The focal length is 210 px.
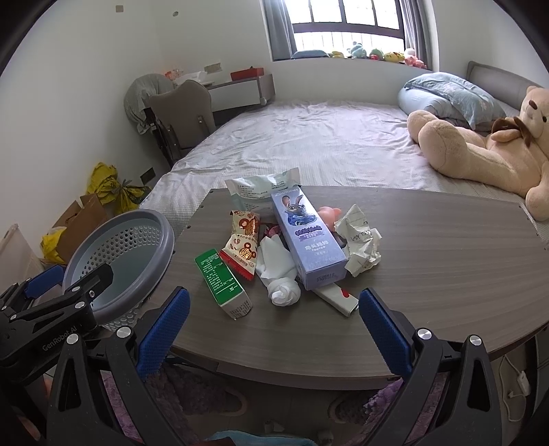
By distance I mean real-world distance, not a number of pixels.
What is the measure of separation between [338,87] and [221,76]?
3.342 ft

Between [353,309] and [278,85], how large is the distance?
183.0cm

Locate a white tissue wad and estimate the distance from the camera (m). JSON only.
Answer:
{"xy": [280, 274], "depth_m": 0.226}

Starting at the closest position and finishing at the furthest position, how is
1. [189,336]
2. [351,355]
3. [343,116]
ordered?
1. [351,355]
2. [189,336]
3. [343,116]

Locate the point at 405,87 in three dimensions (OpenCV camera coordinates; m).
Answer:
(0.958, -1.040, 1.053)

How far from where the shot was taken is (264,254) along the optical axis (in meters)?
0.257

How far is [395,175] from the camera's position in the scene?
54.5 centimetres

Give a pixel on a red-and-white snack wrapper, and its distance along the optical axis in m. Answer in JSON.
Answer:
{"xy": [242, 245], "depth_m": 0.262}

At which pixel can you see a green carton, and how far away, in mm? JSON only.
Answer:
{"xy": [221, 279], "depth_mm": 214}

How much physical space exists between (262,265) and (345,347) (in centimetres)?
13.7

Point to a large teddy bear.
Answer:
(480,151)

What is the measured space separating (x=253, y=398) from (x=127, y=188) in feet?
4.613

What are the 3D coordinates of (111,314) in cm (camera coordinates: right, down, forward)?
(-22.2, 11.5, 20.4)

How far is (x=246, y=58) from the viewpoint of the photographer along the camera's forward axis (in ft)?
4.407

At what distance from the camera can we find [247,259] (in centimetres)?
25.5

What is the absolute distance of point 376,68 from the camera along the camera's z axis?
1158mm

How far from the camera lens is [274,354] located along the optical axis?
0.601 ft

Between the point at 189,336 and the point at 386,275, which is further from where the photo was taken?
the point at 386,275

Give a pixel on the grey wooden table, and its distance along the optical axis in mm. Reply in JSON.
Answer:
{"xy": [428, 274], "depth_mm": 211}

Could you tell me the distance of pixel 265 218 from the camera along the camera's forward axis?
0.326m

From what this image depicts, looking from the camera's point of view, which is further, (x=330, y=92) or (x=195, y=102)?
(x=330, y=92)

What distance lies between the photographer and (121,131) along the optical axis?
45.86 inches

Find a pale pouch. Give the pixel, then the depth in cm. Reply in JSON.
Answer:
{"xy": [262, 192], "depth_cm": 30.2}
